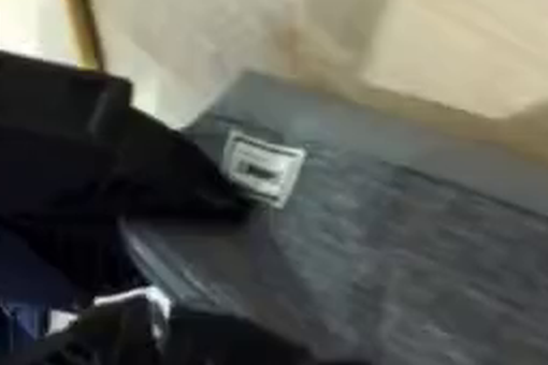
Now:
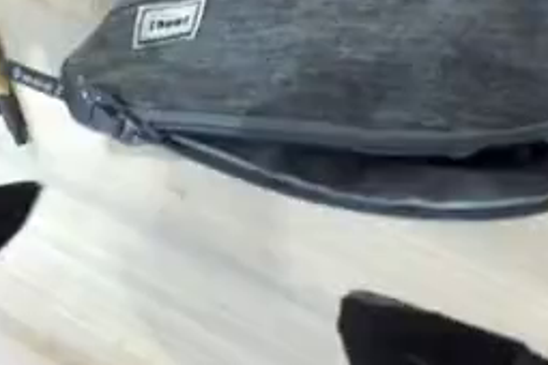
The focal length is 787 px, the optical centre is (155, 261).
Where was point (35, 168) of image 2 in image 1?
hidden
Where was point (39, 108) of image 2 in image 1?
hidden
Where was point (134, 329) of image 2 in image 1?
out of view
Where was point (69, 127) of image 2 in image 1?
hidden
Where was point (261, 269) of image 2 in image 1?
out of view
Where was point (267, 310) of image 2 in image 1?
out of view
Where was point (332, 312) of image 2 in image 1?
out of view
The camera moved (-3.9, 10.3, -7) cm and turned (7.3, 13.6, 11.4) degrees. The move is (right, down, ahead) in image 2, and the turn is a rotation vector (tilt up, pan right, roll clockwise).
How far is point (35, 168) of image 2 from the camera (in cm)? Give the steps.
In image 1: hidden, so can't triangulate
Depth by eye ≈ 49.9 cm
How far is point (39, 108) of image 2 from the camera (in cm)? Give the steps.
In image 1: hidden, so can't triangulate
Depth by eye ≈ 47.2 cm
